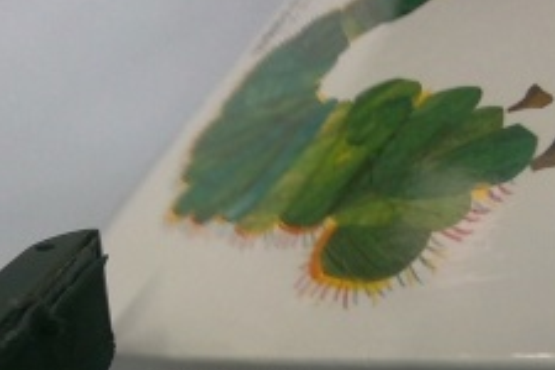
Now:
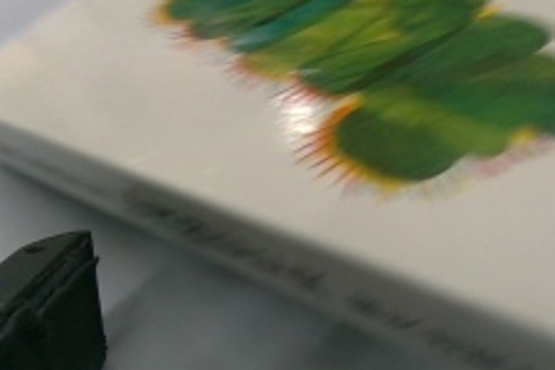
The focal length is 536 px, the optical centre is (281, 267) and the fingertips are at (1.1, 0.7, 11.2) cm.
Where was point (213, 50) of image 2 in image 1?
[215, 228]
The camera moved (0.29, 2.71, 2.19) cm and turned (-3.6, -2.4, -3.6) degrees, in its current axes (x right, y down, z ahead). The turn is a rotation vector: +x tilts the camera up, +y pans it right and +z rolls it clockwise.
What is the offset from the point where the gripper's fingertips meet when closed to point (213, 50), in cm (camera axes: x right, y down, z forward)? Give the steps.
Match in image 1: (215, 228)
Lens distortion: small
Without the rotation = (215, 228) rotated by (3.6, 2.4, 3.6) degrees = (241, 191)
Disparity in y = 191 − 50 = 141 px
Pixels from centre = 191 − 267 = -76 px
Depth = (focal length × move down − pixels from centre × move ahead) / disparity = (536 × 2.71 − (-76) × 2.19) / 141 = (1452.56 − (-166.44)) / 141 = 1619 / 141 = 11.5 cm
Right of the camera = (x − centre x) × depth / focal length = (213 − 281) × 11.5 / 536 = -1.5 cm
Down from the camera = (y − centre y) × depth / focal length = (50 − 267) × 11.5 / 536 = -4.7 cm
From the fingertips = (right, down, depth) − fingertips = (-1.5, -4.7, 11.5) − (1.1, 0.7, 11.2) = (-2.6, -5.4, 0.3) cm
Between the fingers? no
